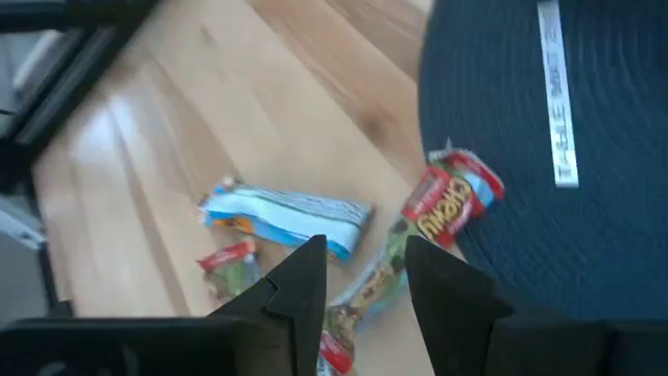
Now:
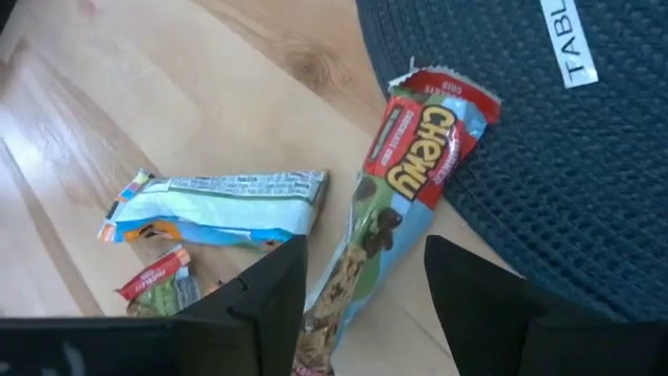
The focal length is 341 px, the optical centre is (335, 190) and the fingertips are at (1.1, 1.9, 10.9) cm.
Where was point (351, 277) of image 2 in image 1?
[380, 285]
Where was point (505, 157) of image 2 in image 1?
[503, 224]
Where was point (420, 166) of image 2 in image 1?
[440, 218]
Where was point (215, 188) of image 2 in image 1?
[288, 202]
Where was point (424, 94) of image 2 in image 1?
[453, 167]
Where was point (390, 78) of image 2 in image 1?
[431, 149]
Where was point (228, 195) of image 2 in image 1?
[297, 209]
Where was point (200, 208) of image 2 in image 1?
[274, 214]
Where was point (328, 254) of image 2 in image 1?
[365, 264]
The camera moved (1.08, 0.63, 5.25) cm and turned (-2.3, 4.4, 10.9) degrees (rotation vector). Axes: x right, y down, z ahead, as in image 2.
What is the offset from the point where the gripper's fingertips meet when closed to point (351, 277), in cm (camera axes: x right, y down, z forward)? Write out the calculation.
Same point in image 1: (380, 285)
Lens distortion: small
Corrected for the turn = (380, 285) rotated by (2.3, -4.4, -10.9) degrees = (369, 262)
Disparity in x = 369 - 351 = 18 px
Pixels from centre = 369 - 335 = 34 px
Depth = (focal length * move right - pixels from centre * move ahead) / disparity = (341 * 1.08 - 34 * 5.25) / 18 = (368.28 - 178.5) / 18 = 189.78 / 18 = 10.5 cm
Right of the camera = (x - centre x) * depth / focal length = (351 - 335) * 10.5 / 341 = 0.5 cm
Down from the camera = (y - centre y) * depth / focal length = (277 - 190) * 10.5 / 341 = 2.7 cm
From the fingertips = (right, down, depth) - fingertips = (0.5, 2.7, 10.5) - (1.1, 1.9, 10.9) = (-0.6, 0.8, -0.4) cm
Between the fingers? yes
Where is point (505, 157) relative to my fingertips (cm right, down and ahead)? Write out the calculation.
Same point in image 1: (503, 224)
Lens distortion: small
Corrected for the turn = (503, 224) rotated by (2.3, -4.4, -10.9) degrees = (473, 181)
Disparity in x = 473 - 505 = -32 px
Pixels from centre = 473 - 335 = 138 px
Depth = (focal length * move right - pixels from centre * move ahead) / disparity = (341 * 1.08 - 138 * 5.25) / (-32) = (368.28 - 724.5) / (-32) = -356.22 / (-32) = 11.1 cm
Right of the camera = (x - centre x) * depth / focal length = (505 - 335) * 11.1 / 341 = 5.5 cm
Down from the camera = (y - centre y) * depth / focal length = (157 - 190) * 11.1 / 341 = -1.1 cm
From the fingertips = (right, down, depth) - fingertips = (5.5, -1.1, 11.1) - (1.1, 1.9, 10.9) = (4.4, -3.0, 0.2) cm
Between the fingers? no
